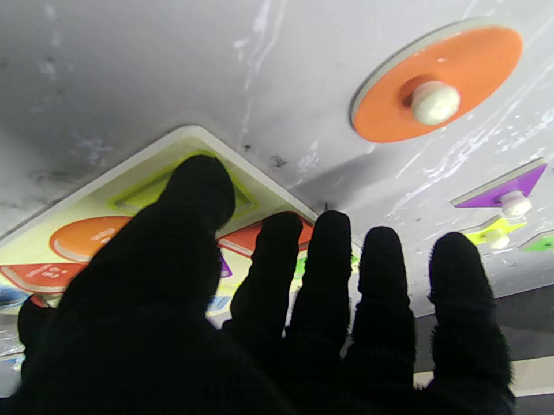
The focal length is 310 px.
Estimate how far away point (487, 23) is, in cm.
8.6
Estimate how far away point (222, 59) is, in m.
0.086
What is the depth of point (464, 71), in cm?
9.6
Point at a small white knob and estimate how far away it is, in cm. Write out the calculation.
Location: (436, 97)
Edge pixels: (412, 103), (460, 103)
Size in the image = 460 − 412 = 48 px
Physical size ≈ 1.4 cm
Distance from the camera = focal length × physical size ÷ size in the image = 310 × 1.4 ÷ 48 = 9.0 cm
